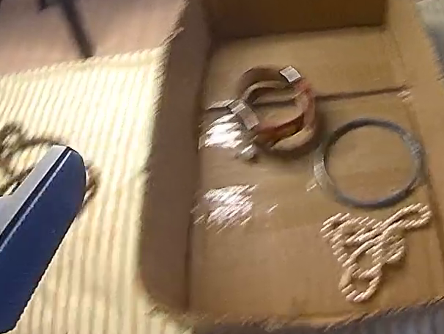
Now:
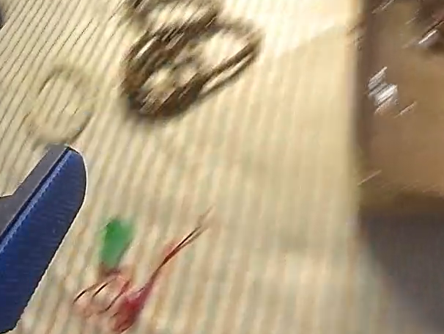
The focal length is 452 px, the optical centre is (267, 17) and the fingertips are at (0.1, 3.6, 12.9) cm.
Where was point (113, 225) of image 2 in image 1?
out of view
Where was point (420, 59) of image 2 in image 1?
[243, 170]
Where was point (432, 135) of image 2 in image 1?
[255, 249]
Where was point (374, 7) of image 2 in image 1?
[188, 131]
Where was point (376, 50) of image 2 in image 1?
[200, 168]
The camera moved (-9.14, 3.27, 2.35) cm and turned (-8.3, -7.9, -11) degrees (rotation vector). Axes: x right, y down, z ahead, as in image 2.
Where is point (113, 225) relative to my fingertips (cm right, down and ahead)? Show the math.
In image 1: out of view, so can't triangulate
Estimated depth ≈ 22.4 cm
Right of the camera ≈ -8.7 cm
Down from the camera ≈ 11.7 cm
Offset = (right, down, depth) - fingertips = (-8.7, 11.7, 22.4) - (0.1, 3.6, 12.9) = (-8.8, 8.1, 9.5) cm
Between the fingers? no
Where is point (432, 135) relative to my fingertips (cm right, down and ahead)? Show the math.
In image 1: (255, 249)
Lens distortion: too large to triangulate
Estimated depth ≈ 24.4 cm
Right of the camera ≈ 9.6 cm
Down from the camera ≈ 6.9 cm
Offset = (right, down, depth) - fingertips = (9.6, 6.9, 24.4) - (0.1, 3.6, 12.9) = (9.5, 3.3, 11.5) cm
Between the fingers? no
